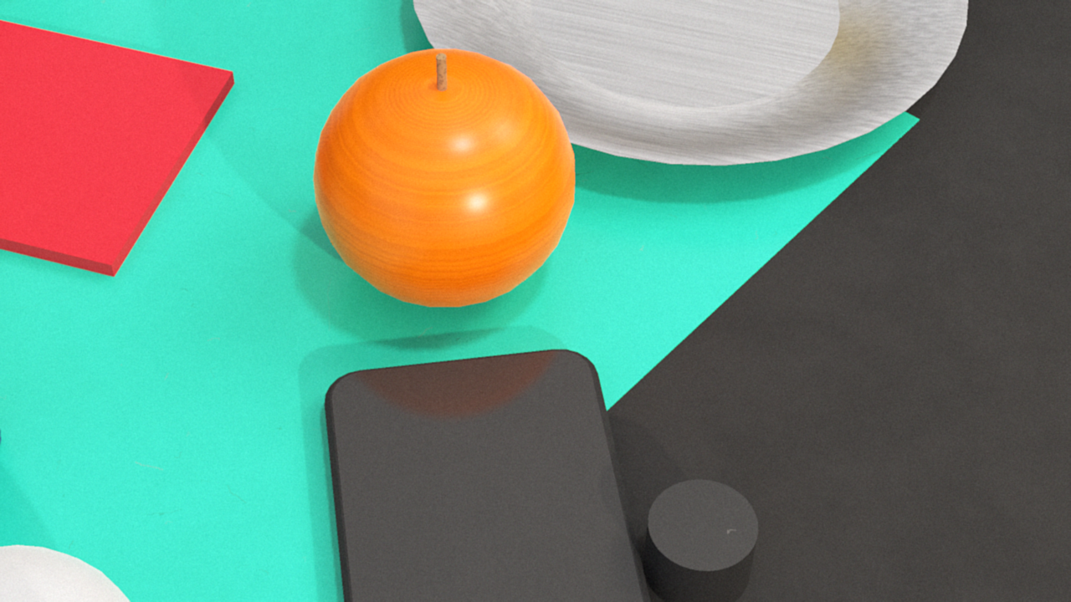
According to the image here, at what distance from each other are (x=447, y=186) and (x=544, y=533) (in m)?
0.086

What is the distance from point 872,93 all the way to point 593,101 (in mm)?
80

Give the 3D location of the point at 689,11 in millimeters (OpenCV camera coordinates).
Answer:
(47, -89, 562)

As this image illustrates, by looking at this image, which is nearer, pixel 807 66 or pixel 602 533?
pixel 602 533

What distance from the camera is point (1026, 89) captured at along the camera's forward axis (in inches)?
21.54

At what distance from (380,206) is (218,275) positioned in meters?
0.069

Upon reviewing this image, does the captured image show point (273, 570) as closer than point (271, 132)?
Yes

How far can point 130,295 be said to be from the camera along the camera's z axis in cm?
48.7

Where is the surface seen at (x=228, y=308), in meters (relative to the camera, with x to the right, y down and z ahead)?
(-0.081, 0.002, 0.484)

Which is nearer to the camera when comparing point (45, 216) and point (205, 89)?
point (45, 216)

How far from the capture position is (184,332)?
47.9 centimetres

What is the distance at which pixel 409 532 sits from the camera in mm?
428

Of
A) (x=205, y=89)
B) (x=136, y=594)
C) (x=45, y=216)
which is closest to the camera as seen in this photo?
(x=136, y=594)

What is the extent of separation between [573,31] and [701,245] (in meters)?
0.091

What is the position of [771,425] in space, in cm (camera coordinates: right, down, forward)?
(5.9, 3.1, 46.1)

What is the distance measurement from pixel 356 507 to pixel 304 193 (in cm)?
11.5

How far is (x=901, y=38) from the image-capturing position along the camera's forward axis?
1.780ft

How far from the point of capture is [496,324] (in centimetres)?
48.2

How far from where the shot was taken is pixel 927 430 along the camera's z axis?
1.513 feet

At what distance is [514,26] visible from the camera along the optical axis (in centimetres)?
55.0

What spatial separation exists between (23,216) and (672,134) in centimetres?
18.0

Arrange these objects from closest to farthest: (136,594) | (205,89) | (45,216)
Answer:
(136,594) < (45,216) < (205,89)

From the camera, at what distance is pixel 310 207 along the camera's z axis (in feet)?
1.671
